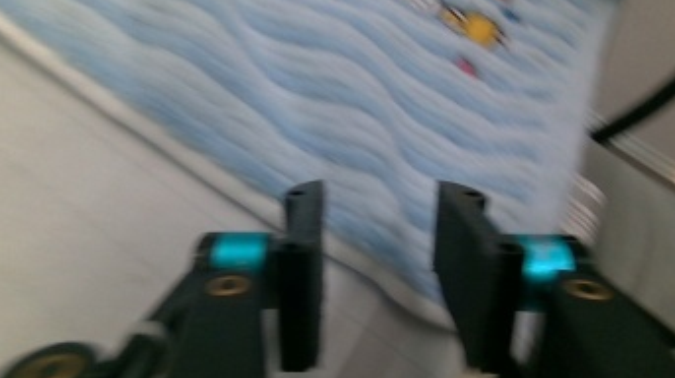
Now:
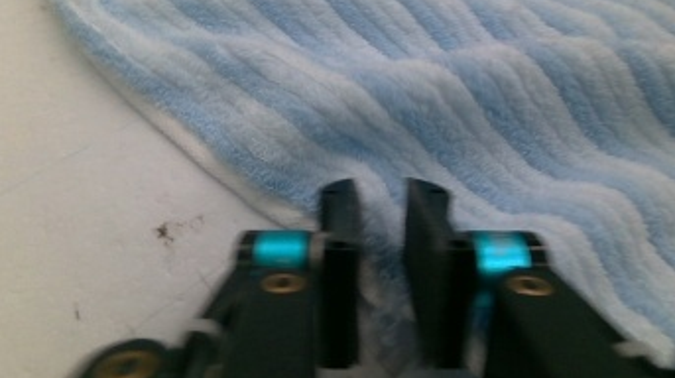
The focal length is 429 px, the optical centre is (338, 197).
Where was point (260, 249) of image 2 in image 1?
on the gripper
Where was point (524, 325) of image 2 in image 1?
on the gripper
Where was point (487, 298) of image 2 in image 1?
on the gripper
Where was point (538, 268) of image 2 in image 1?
on the gripper
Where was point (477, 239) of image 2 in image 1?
on the gripper
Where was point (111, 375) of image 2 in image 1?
on the gripper
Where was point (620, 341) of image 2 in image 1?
on the gripper
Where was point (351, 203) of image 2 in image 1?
on the gripper
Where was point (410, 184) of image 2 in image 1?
on the gripper
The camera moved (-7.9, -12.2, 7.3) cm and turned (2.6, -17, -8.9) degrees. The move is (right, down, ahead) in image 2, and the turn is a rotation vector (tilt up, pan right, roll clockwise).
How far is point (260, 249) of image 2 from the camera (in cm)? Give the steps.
Same point in image 1: it moves with the camera, so can't triangulate
Depth by eye ~ 7.7 cm
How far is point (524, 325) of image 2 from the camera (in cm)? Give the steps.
Same point in image 1: it moves with the camera, so can't triangulate
Depth by eye ~ 6.0 cm
